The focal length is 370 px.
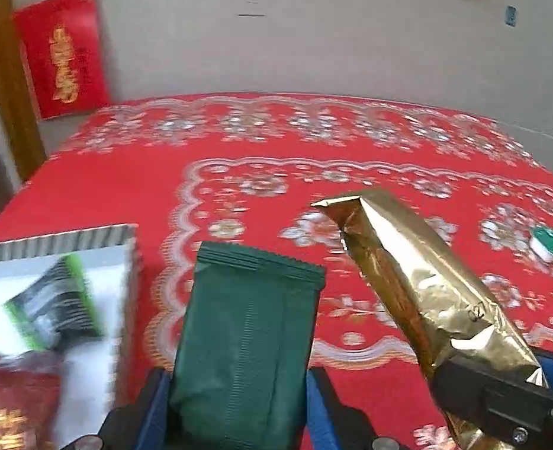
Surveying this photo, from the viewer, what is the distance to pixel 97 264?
0.826 feet

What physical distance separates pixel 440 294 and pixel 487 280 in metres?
0.21

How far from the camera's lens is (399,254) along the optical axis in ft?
0.40

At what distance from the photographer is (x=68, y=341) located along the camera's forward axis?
18.9cm

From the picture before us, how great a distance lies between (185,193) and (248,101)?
1.052 feet

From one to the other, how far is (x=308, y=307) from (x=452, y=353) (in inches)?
2.15

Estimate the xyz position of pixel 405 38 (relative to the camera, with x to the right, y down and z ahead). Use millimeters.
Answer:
(262, -378, 628)

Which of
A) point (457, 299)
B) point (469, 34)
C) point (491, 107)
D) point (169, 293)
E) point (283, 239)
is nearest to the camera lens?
point (457, 299)

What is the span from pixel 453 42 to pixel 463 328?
74.4 centimetres

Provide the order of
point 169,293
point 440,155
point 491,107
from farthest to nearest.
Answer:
point 491,107 → point 440,155 → point 169,293

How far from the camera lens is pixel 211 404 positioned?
0.10m

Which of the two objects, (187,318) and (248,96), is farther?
(248,96)

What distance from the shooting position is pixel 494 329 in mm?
97

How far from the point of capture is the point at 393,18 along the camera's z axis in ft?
1.98

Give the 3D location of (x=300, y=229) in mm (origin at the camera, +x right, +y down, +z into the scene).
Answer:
(21, 4, 313)

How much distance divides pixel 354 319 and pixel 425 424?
8.6cm

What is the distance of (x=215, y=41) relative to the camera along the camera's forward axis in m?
0.61

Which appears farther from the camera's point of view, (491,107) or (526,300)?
(491,107)

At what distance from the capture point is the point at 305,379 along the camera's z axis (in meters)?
0.11

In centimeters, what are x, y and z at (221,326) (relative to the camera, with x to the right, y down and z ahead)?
(-1.9, 3.5, 12.0)

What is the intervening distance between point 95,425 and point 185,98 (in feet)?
1.92

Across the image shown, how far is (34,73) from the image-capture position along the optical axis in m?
0.57

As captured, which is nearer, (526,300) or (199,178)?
(526,300)
